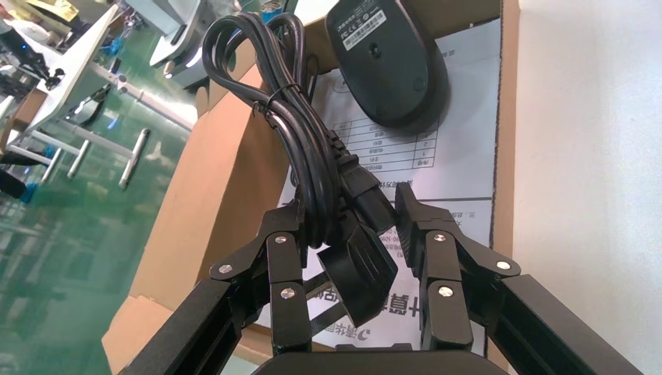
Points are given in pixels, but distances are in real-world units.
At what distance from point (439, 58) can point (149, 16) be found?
249.8 centimetres

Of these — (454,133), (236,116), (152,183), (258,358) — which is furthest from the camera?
(152,183)

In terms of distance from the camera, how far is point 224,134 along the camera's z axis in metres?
0.307

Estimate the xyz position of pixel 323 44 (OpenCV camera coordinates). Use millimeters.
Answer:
(-7, -122, 279)

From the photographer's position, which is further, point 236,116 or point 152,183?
point 152,183

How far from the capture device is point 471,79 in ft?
0.693

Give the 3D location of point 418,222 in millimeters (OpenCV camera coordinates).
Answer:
(34, 12, 131)

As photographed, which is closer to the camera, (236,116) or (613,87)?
(613,87)

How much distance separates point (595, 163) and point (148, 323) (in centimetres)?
30.2

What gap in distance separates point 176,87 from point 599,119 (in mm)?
2777

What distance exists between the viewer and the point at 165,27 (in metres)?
2.194

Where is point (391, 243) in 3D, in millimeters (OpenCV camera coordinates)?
(35, 30, 201)

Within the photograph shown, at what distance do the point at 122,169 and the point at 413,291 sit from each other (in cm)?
299.6

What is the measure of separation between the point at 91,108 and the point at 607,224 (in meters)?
4.806

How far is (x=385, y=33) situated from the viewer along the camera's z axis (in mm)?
200

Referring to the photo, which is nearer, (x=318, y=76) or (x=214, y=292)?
(x=214, y=292)

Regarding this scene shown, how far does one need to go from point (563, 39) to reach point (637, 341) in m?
0.154

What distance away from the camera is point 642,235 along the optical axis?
0.444 feet

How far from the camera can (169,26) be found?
218.1 centimetres

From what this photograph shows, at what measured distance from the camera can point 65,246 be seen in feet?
8.912

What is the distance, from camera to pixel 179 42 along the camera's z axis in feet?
6.932

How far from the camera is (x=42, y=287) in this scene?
264.9 centimetres

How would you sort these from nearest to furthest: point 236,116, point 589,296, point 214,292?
point 214,292 → point 589,296 → point 236,116
